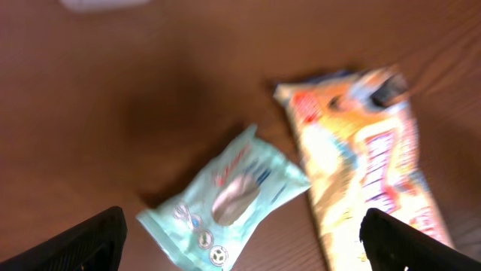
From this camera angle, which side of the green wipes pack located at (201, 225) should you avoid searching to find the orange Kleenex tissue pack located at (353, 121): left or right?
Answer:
left
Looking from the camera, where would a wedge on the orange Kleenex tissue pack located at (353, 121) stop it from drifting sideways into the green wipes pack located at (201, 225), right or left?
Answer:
left
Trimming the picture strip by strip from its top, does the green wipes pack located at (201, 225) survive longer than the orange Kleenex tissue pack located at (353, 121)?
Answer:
yes
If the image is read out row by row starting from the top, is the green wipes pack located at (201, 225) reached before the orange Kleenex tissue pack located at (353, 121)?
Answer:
no
